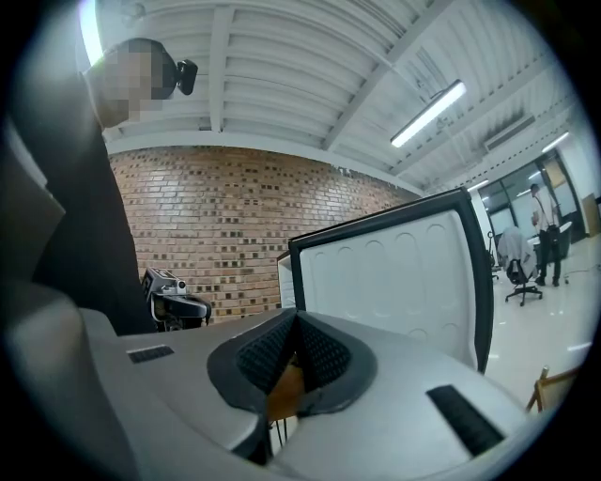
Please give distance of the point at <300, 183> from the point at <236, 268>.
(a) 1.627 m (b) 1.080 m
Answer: b
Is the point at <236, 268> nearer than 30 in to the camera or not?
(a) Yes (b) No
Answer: b
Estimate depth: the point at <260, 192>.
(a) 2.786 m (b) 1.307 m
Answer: b
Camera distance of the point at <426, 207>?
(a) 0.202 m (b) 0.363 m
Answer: a
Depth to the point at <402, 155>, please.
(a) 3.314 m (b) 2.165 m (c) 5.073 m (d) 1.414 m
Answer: b
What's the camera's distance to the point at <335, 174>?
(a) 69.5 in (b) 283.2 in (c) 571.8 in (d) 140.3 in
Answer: a
